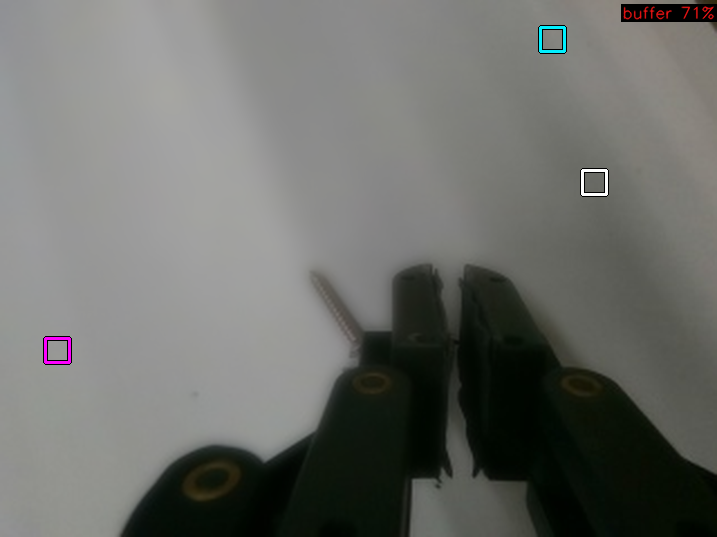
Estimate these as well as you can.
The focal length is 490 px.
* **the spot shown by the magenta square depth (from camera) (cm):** 12.8
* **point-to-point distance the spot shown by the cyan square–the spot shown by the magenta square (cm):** 15.6
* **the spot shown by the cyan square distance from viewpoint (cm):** 13.3
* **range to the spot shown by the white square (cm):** 12.0
